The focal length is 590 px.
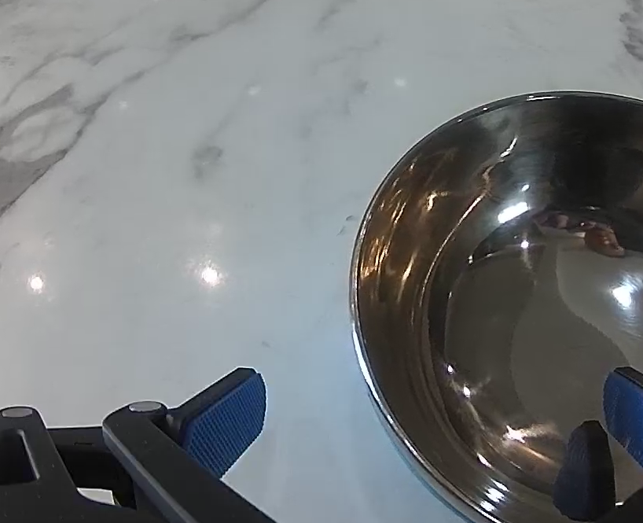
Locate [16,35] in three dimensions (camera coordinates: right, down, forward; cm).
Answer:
(-23.3, -15.9, 37.0)

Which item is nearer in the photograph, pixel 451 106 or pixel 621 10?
pixel 451 106

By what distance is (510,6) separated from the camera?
1.029 feet

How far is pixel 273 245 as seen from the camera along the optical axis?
0.232m

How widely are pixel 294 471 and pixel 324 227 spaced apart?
97mm

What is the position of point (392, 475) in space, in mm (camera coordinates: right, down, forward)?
(20, 67, 175)

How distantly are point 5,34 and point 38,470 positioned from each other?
0.406m

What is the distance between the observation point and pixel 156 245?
239 millimetres

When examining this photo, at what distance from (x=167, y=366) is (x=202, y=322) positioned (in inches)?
0.85

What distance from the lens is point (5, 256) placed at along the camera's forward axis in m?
0.248

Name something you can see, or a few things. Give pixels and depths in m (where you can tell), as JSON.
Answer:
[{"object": "steel bowl", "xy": [607, 287]}, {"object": "white marble table", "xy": [151, 106], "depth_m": 0.293}]

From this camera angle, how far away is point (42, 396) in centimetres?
20.5

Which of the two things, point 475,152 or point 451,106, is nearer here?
point 475,152

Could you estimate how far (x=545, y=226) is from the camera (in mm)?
155

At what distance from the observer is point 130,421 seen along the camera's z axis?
9.8 centimetres

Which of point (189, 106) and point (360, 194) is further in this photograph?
point (189, 106)

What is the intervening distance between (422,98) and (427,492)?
0.181m

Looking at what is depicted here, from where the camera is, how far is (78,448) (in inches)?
3.67
